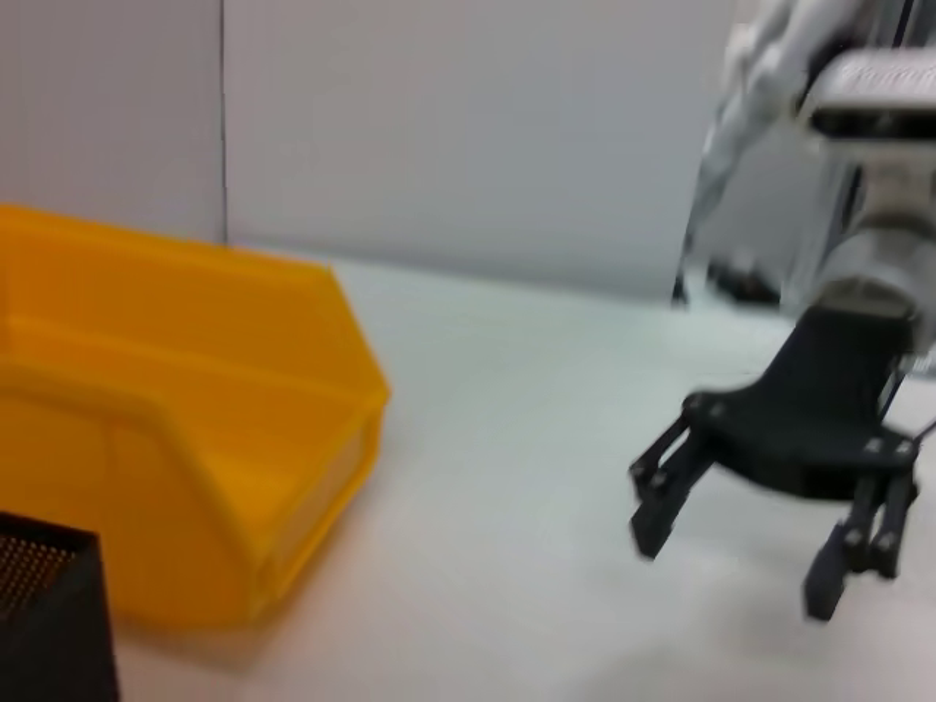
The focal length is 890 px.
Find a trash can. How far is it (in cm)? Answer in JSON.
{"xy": [177, 484], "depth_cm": 31.4}
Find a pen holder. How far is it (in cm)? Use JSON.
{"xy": [51, 616], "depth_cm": 23.0}
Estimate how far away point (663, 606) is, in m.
0.400
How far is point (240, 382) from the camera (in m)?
0.443
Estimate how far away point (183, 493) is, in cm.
31.5
